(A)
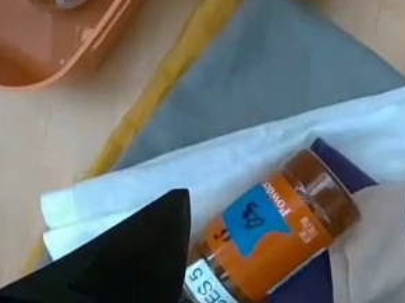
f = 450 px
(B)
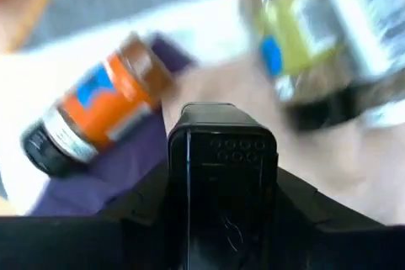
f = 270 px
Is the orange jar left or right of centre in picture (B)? left
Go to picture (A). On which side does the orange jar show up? right
